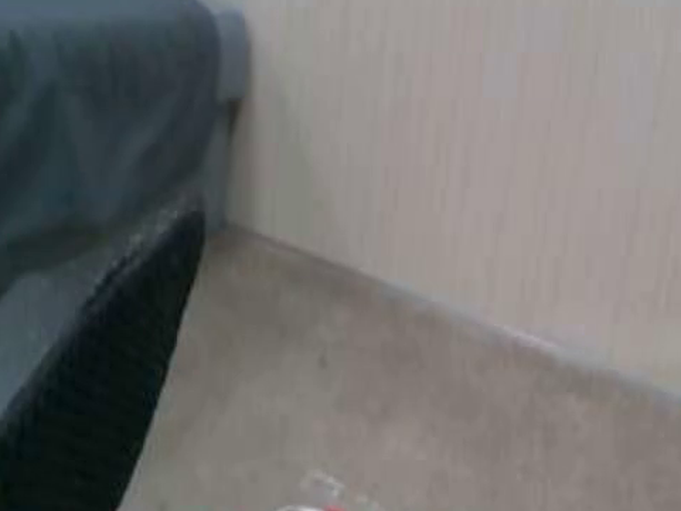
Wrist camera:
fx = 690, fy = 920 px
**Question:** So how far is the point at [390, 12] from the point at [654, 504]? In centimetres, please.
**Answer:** Approximately 64 centimetres

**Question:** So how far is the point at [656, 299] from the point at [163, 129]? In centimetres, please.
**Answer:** Approximately 72 centimetres

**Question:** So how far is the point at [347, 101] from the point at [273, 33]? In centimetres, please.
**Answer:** Approximately 15 centimetres

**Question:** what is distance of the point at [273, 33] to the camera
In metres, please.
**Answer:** Approximately 1.15 metres

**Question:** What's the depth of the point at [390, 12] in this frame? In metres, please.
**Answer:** Approximately 1.04 metres

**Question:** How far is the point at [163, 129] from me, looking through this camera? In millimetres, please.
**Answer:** Approximately 985 millimetres

